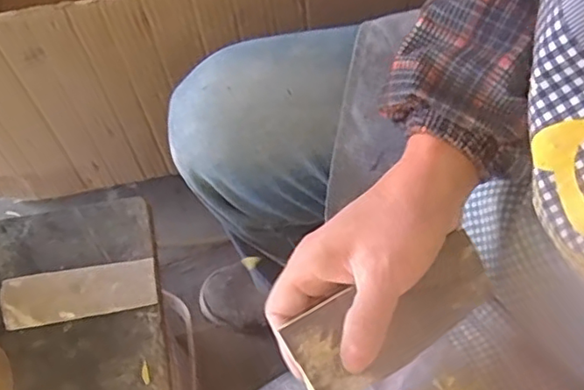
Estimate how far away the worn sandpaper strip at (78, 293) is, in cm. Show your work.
Edges: (0, 306), (156, 280)
Real span ~ 11.8 cm
Span in the image = sqrt((156 - 0)**2 + (306 - 280)**2) = 158 px
Focal length ~ 610 px
Distance = focal length * real span / span in the image = 610 * 11.8 / 158 = 45.6 cm
